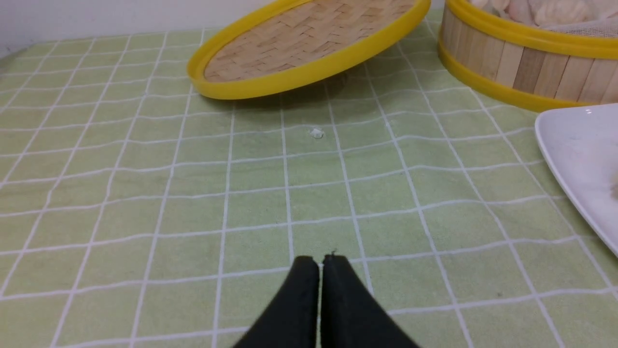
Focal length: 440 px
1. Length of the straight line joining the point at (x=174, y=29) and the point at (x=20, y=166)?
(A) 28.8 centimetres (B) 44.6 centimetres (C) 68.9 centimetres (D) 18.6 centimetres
(A)
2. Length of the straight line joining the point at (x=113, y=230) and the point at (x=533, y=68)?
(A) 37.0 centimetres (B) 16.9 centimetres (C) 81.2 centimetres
(A)
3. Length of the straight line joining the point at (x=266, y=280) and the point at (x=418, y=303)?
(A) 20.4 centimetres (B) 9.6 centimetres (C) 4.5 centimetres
(B)
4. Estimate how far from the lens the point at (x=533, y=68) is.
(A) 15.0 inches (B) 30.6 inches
(A)
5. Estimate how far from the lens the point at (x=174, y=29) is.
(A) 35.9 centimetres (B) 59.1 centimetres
(B)
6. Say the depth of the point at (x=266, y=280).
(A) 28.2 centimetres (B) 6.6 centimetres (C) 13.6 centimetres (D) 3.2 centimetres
(A)
